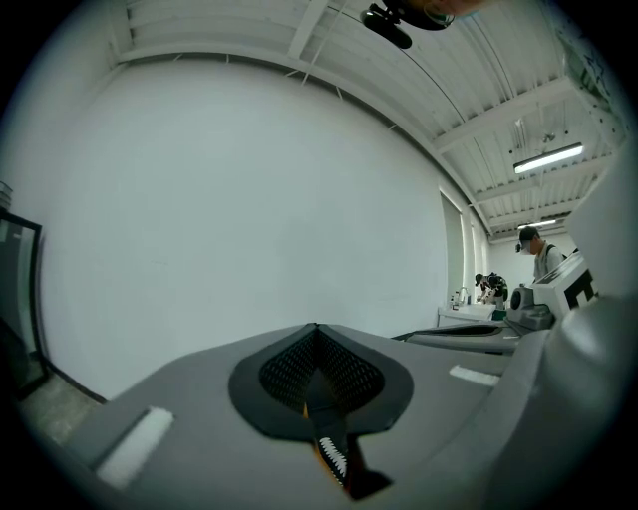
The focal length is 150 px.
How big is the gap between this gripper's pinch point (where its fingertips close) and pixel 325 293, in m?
0.675

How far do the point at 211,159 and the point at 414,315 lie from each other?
1.706 metres

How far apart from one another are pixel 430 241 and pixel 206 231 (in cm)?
174.2

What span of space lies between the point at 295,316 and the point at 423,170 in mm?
2038

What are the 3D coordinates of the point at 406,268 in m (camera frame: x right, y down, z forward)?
(0.678, 0.115, 1.066)

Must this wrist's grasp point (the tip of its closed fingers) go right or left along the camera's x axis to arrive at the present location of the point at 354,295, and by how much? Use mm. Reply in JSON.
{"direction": "right", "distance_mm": 199}

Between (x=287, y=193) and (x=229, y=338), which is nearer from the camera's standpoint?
(x=229, y=338)

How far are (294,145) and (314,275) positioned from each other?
76.7 centimetres

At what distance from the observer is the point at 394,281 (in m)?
0.993

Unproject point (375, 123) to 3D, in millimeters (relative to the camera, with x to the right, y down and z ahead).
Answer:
(578, -1333, 1194)

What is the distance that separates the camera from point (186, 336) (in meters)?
0.471

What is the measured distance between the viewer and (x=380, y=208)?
1011 mm

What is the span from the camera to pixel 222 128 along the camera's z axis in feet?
1.989

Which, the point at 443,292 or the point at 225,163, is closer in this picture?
the point at 225,163

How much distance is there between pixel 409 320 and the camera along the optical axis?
3.390 ft

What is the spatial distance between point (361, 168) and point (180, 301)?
1304 millimetres

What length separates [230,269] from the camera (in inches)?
23.29

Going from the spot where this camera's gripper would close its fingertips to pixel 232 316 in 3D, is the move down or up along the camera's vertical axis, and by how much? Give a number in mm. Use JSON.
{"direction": "down", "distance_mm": 217}

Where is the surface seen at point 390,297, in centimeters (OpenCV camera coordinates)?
(49.5, 30.3, 96.1)

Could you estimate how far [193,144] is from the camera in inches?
21.22

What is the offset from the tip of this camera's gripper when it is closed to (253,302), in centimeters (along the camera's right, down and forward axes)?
(-29.3, 16.2, 50.7)

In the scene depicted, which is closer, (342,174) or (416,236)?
(342,174)

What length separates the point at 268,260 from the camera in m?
0.667

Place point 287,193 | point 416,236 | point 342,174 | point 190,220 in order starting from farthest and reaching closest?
point 416,236 > point 342,174 > point 287,193 > point 190,220

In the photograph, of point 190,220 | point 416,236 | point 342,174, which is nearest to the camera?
point 190,220

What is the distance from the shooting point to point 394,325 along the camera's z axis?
95.5cm

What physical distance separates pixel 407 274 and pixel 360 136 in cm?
118.7
